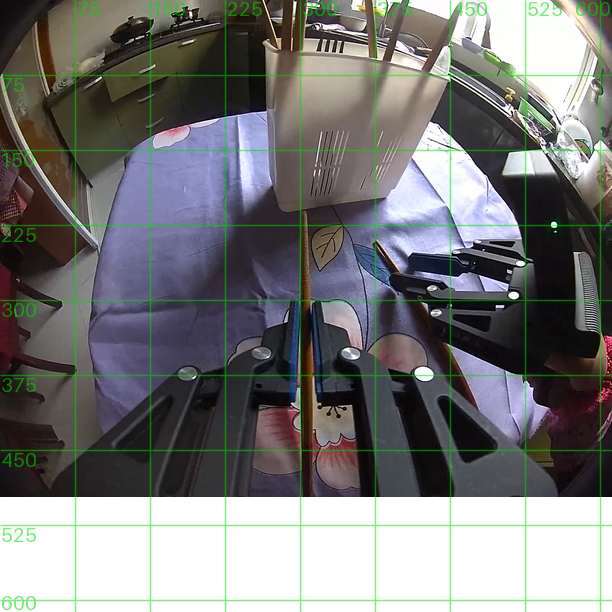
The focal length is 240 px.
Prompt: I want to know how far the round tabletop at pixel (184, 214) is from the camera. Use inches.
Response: 8.9 inches

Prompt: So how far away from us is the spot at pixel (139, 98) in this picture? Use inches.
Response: 38.7 inches

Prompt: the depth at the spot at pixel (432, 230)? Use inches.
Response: 9.6 inches

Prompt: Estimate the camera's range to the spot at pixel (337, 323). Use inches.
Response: 7.3 inches

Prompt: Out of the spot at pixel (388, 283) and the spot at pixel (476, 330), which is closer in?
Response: The spot at pixel (476, 330)

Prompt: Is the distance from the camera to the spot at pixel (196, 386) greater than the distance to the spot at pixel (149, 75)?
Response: No

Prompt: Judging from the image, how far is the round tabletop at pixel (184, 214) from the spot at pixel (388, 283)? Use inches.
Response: 8.6 inches

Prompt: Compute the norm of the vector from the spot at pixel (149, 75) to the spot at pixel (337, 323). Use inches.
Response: 62.8 inches

